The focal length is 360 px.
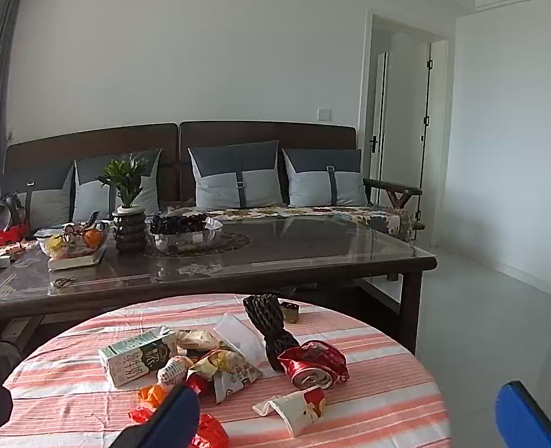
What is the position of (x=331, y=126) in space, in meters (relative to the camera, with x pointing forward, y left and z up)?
(2.606, -0.391, 0.736)

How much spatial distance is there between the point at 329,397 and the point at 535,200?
246.8 centimetres

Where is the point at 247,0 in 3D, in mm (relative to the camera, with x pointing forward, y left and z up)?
(2309, 291, 1688)

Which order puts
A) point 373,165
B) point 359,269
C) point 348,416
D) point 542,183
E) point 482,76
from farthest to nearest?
point 373,165 > point 482,76 > point 542,183 > point 359,269 > point 348,416

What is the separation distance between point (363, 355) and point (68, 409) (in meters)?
0.447

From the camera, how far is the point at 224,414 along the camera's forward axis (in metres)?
0.385

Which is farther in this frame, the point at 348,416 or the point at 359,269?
the point at 359,269

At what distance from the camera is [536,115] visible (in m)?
2.012

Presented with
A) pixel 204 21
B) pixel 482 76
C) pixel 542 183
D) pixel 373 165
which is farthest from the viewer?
pixel 373 165

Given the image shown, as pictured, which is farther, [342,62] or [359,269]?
[342,62]

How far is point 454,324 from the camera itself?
155.6 cm

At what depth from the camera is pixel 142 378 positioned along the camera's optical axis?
0.457 metres

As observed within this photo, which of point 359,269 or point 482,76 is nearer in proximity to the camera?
point 359,269

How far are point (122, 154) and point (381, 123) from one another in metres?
2.675

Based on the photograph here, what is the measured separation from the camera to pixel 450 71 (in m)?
2.824

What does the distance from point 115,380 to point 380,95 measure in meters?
3.821

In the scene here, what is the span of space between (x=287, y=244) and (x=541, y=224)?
80.58 inches

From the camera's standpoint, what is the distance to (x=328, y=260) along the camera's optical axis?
920mm

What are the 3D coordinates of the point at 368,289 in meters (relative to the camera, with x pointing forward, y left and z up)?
(1.233, -0.333, -0.230)

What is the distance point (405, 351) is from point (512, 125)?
2.534 m

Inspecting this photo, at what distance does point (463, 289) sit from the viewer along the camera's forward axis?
2038 mm

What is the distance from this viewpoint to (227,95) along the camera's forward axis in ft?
7.931

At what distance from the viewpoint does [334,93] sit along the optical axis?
103.27 inches
